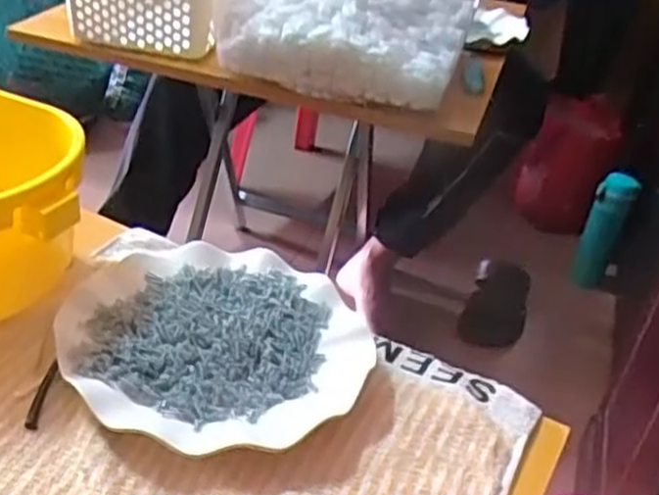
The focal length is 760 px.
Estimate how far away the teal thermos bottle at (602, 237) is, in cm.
146.9
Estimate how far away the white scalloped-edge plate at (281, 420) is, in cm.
48.1
